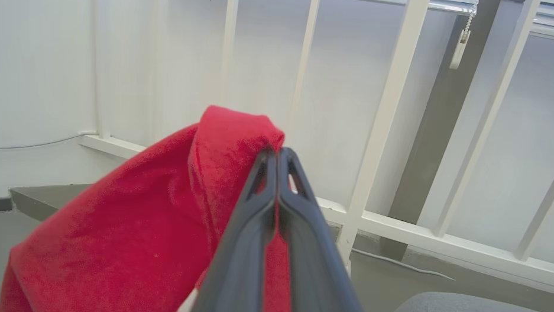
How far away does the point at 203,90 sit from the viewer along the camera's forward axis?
39.39 inches

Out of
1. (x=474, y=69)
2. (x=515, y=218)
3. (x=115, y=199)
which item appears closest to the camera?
(x=115, y=199)

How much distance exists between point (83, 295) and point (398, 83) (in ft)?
2.131

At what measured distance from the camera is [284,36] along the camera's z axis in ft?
2.910

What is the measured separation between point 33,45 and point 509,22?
1.250 meters

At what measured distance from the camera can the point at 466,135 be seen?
822mm

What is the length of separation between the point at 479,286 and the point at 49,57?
139.6 centimetres

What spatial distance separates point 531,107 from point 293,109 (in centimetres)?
65.4

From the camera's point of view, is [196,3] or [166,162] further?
[196,3]

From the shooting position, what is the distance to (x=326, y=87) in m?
0.912

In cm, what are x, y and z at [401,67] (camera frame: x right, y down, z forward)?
(26.9, -19.2, 61.7)

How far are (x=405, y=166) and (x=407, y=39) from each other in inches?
17.50

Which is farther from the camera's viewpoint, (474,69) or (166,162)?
(474,69)

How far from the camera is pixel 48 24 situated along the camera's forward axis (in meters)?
0.726

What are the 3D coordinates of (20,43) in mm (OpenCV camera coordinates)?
(-698, -304, 715)

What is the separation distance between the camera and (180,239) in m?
0.143

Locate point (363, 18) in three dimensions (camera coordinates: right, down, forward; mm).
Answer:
(251, -400, 814)

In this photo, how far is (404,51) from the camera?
0.606m

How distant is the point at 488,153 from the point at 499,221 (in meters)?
0.226

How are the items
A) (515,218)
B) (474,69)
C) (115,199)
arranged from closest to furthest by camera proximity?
(115,199) → (474,69) → (515,218)

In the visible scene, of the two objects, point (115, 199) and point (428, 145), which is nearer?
point (115, 199)

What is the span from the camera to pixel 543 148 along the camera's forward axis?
805 mm

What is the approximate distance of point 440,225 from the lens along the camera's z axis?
71.4 centimetres
